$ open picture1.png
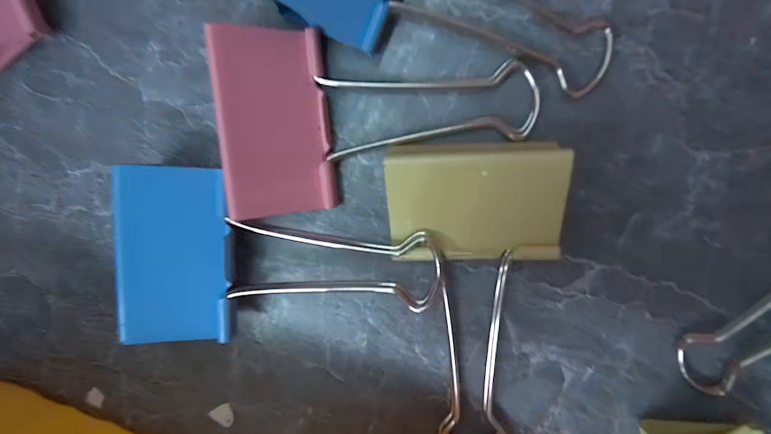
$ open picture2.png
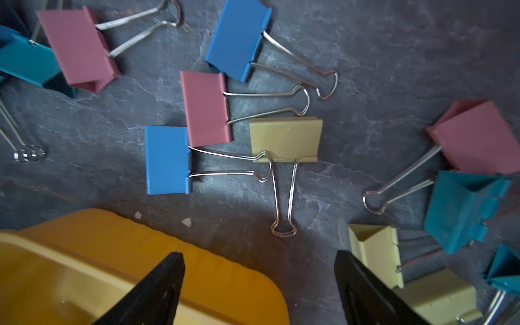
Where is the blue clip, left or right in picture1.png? Left.
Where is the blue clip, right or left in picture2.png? Left.
